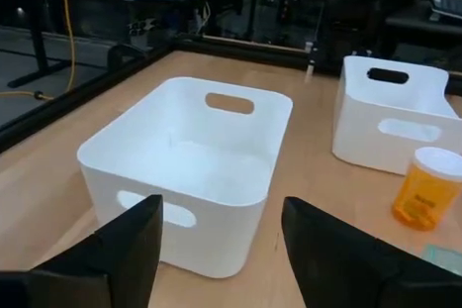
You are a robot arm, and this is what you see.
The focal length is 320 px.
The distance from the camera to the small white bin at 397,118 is 335 millimeters.
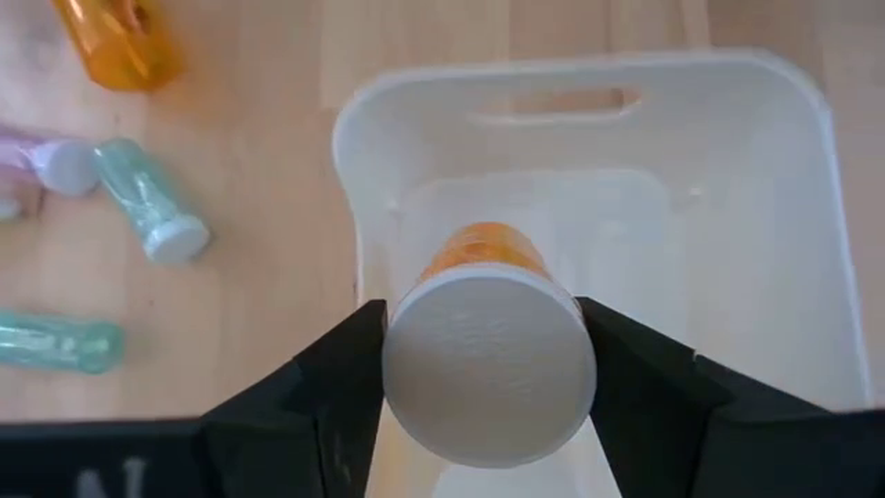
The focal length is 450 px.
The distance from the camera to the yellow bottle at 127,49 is 214 millimeters.
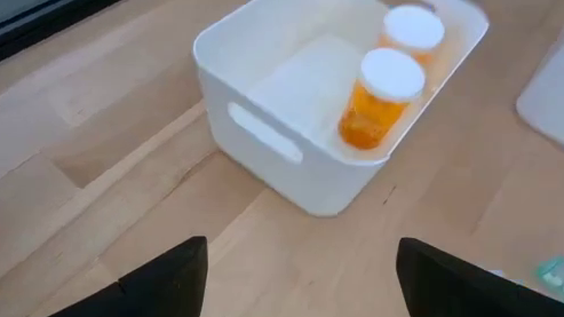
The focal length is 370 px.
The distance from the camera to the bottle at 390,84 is 245 millimeters.
